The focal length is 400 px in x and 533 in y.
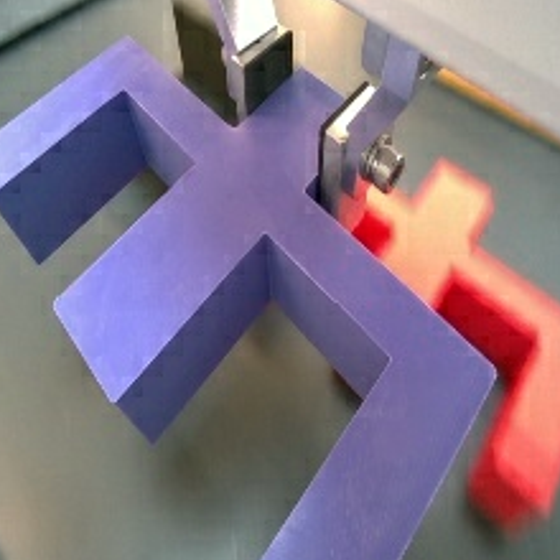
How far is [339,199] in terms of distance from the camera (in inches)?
5.27

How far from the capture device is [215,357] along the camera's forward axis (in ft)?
0.428

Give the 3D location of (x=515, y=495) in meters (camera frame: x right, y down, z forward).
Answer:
(0.090, 0.061, 0.151)

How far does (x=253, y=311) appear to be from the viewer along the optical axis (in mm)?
138

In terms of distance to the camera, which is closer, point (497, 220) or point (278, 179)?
point (278, 179)

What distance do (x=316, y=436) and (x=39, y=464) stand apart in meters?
0.129

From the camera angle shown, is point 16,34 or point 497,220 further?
point 16,34

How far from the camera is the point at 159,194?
261mm

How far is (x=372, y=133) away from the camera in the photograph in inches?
4.75

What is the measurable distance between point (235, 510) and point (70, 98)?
0.143 m

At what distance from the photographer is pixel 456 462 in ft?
0.611

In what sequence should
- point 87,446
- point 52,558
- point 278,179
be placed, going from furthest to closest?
point 87,446 → point 52,558 → point 278,179

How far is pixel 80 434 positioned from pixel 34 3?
31.6cm

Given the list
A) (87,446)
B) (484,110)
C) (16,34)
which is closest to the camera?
(87,446)

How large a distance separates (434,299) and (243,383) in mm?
96

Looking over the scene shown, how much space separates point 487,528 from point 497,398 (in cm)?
4.7

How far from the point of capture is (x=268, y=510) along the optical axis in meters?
0.172

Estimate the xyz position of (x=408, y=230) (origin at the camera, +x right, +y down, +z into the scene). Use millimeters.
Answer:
(66, -19, 202)

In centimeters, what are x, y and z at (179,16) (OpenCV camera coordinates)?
(-7.2, -14.3, 28.3)

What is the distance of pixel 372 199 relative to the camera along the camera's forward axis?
0.212 m

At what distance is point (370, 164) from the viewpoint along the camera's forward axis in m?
0.122

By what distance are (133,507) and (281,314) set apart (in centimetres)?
9.9

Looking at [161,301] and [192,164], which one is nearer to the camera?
[161,301]
